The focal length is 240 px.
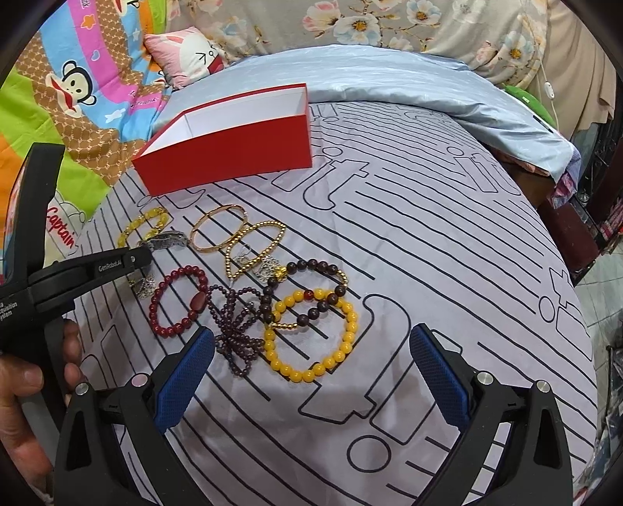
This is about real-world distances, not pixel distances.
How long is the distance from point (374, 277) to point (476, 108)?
1.655 feet

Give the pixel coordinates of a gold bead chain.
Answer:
(253, 249)

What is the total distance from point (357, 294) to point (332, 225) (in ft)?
0.227

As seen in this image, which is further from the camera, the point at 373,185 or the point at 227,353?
the point at 373,185

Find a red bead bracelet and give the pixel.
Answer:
(179,300)

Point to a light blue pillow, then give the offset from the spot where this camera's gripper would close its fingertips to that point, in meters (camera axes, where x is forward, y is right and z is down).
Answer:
(389, 82), offset (0.292, 0.176, -0.448)

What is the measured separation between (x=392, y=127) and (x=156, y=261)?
364 mm

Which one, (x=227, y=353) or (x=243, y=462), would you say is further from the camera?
(x=227, y=353)

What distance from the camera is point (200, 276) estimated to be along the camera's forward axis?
186 mm

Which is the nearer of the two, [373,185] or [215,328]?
[215,328]

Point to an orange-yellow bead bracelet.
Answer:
(312,335)

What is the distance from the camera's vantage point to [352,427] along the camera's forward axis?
0.115 m

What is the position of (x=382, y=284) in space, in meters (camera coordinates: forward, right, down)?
(0.170, 0.051, 0.017)

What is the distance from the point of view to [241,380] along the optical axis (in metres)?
0.138

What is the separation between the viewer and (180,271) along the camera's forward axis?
0.626 feet

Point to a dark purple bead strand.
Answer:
(234,323)

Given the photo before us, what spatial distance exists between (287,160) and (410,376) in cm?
23.8

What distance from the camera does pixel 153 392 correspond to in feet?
0.197

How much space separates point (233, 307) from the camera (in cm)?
16.6

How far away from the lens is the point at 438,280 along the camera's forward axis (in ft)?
0.544

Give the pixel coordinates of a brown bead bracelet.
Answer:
[308, 288]

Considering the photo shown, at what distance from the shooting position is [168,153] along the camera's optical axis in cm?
22.3

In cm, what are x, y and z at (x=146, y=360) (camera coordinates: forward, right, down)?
(14.6, -13.1, 7.8)
